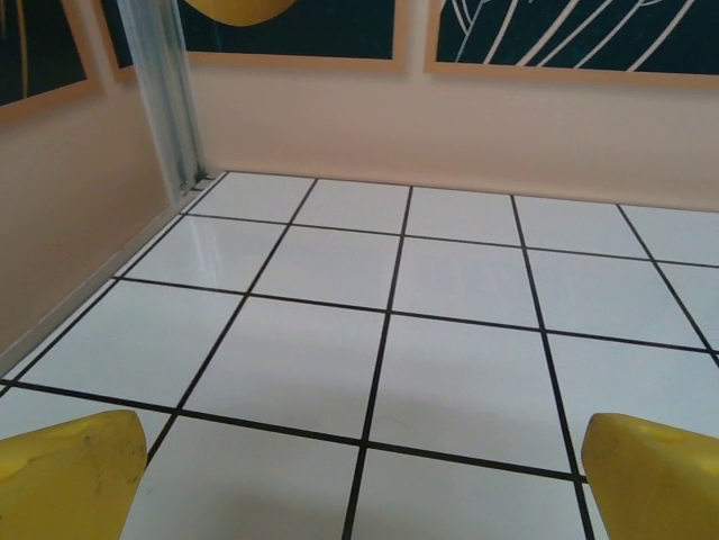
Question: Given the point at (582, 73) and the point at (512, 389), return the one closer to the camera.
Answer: Should be the point at (512, 389).

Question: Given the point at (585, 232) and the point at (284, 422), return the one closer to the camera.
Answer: Should be the point at (284, 422).

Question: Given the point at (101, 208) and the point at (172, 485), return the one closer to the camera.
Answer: Should be the point at (172, 485).

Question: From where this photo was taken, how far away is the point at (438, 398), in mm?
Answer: I'd say 240mm.

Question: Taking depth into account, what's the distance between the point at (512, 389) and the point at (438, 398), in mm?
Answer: ~42mm

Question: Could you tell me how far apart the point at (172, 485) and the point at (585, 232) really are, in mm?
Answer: About 364mm, straight-line.

